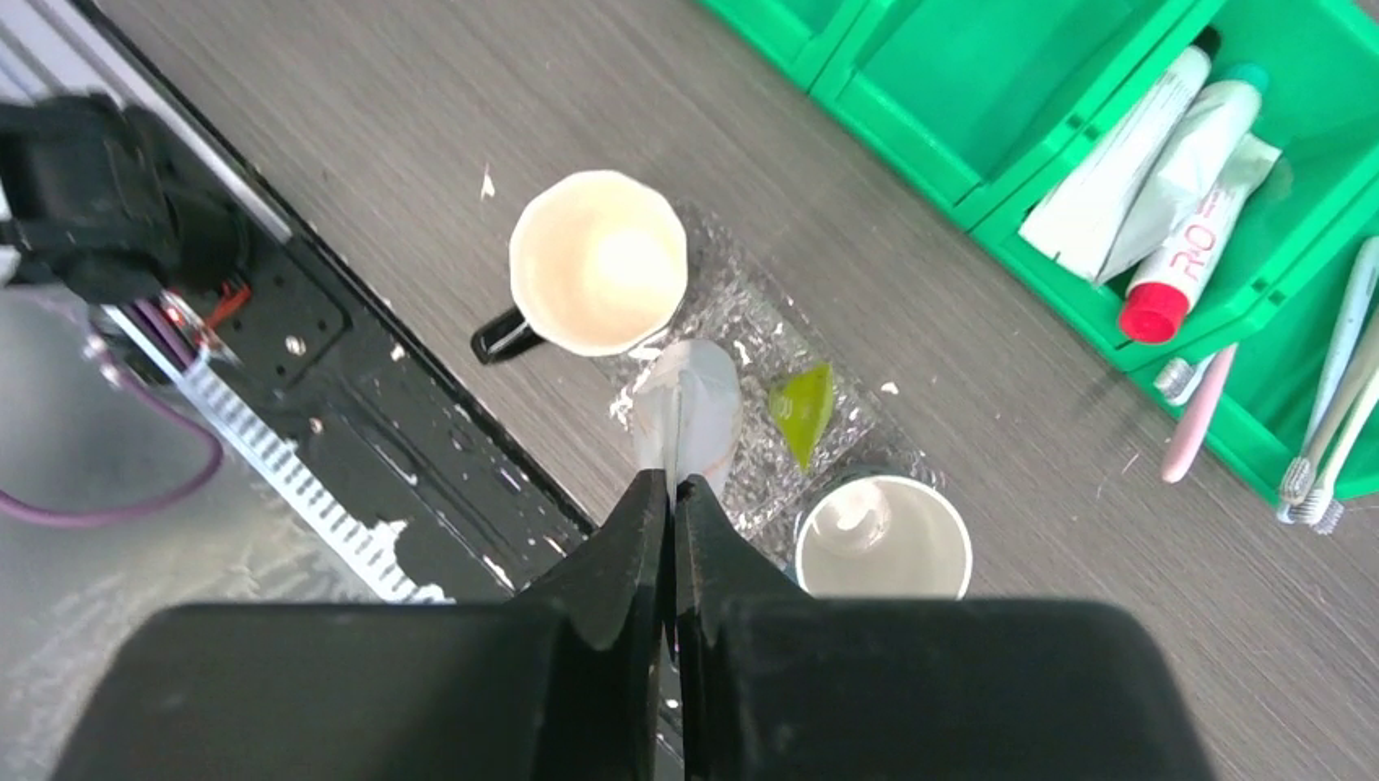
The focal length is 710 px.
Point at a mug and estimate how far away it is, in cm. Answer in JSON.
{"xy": [595, 244], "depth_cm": 32.8}
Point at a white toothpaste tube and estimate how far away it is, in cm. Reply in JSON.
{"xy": [1170, 280], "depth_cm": 35.3}
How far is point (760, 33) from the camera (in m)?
0.394
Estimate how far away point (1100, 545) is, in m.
0.431
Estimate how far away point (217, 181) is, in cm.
44.4
